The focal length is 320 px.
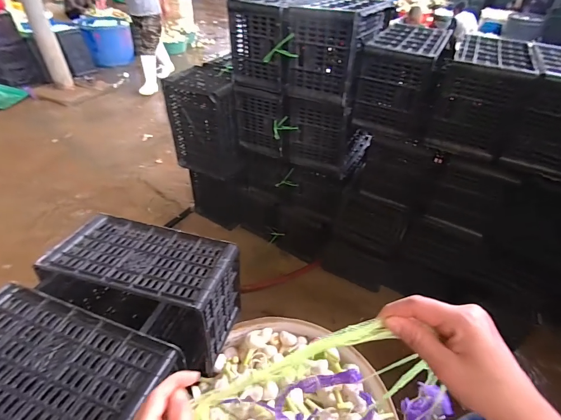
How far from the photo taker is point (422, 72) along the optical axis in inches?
39.68

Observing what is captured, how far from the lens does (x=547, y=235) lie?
42.20 inches

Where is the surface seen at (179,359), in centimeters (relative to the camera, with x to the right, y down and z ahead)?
(-19.9, 29.5, 63.9)

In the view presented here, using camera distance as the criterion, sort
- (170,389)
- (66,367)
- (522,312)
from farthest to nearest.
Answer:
(522,312), (66,367), (170,389)

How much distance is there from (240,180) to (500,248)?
1148mm

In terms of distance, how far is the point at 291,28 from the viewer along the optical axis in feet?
3.506

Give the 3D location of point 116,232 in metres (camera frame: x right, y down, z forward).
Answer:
(-0.452, 0.061, 0.902)

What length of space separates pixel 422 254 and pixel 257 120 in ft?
2.939

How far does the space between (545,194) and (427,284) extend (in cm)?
55.2

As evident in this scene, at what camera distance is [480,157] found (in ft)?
3.357

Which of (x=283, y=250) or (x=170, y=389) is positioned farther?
(x=283, y=250)

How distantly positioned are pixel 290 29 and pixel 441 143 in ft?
2.077

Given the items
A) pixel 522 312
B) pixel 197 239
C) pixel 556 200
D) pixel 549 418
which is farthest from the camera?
pixel 522 312

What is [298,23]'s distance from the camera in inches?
41.38

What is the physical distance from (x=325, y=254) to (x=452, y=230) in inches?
24.39

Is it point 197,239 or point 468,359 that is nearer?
point 468,359

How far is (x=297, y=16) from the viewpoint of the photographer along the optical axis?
3.421ft

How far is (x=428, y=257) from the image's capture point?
1329mm

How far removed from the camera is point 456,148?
3.446 feet

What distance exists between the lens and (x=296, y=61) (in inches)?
44.24

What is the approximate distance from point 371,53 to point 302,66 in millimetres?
234

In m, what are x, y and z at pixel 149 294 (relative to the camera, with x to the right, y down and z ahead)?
(-0.294, 0.190, 0.729)

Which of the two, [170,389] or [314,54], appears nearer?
[170,389]
